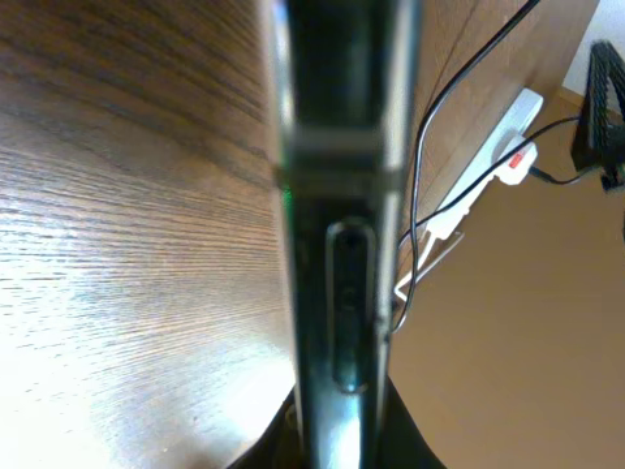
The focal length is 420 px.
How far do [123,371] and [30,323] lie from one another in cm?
5.9

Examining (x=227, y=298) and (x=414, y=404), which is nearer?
(x=227, y=298)

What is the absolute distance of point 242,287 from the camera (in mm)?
211

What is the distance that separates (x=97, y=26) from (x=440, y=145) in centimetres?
29.9

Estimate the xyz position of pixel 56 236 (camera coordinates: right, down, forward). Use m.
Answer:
(-0.064, 0.000, 0.112)

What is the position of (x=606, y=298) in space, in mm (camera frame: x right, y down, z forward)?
(564, 124, 757)

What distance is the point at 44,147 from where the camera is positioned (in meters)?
0.10

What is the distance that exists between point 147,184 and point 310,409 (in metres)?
0.09

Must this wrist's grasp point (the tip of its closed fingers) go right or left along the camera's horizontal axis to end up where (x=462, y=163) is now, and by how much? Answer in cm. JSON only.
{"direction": "right", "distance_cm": 16.2}

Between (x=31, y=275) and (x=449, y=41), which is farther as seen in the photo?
(x=449, y=41)

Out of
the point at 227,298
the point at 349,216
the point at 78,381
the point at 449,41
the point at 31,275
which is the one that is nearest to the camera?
the point at 349,216

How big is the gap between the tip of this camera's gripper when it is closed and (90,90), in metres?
0.09

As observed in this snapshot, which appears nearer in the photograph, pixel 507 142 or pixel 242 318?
pixel 242 318

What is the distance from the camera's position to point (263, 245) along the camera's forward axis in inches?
7.95

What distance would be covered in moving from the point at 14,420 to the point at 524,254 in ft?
2.85

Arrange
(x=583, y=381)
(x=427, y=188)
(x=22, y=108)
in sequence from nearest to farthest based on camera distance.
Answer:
(x=22, y=108) < (x=427, y=188) < (x=583, y=381)

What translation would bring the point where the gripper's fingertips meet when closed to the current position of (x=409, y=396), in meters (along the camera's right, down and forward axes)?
(0.193, 0.302, 0.765)

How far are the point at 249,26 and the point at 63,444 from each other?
167mm

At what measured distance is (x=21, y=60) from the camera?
0.08 metres

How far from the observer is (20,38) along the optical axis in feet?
0.26

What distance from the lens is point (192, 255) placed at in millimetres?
163

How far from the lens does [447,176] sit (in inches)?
17.42

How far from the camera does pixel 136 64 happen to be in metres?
0.10

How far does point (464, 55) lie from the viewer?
26.1cm

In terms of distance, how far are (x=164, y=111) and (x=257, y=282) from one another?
0.12m

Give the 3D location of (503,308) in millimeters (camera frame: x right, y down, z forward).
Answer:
(388, 150, 825)

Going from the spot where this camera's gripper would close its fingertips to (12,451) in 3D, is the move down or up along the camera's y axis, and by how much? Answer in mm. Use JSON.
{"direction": "down", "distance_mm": 38}
